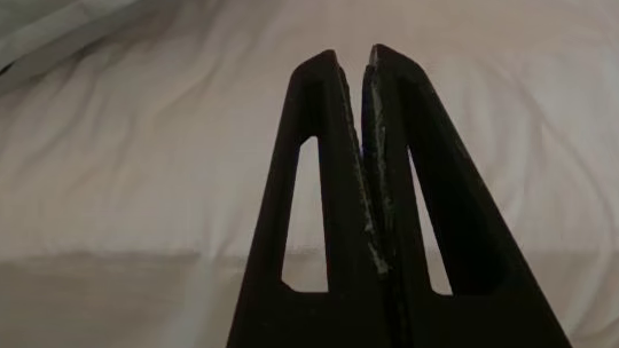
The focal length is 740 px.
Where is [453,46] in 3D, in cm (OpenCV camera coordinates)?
(10.4, -9.3, 53.4)

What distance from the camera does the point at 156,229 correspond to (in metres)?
0.452

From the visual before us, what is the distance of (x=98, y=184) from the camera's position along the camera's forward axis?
459 millimetres

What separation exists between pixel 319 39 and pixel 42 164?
20.7 cm

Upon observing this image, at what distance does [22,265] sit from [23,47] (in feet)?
0.429

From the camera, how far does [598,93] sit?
0.508 meters

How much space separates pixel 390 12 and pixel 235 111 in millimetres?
157

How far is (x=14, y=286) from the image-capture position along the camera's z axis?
1.509ft

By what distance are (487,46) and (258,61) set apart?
16.8 cm

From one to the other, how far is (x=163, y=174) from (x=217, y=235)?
52 mm

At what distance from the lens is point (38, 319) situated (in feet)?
1.565

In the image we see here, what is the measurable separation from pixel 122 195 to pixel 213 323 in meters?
0.098

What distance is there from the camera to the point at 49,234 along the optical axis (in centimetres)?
45.0

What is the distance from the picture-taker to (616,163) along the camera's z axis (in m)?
0.476

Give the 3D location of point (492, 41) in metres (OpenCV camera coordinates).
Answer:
(0.134, -0.097, 0.539)

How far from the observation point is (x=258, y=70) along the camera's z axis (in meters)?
0.508

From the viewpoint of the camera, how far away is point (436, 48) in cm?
53.0

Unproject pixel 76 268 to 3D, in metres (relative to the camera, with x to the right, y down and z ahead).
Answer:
(-0.142, 0.057, 0.454)
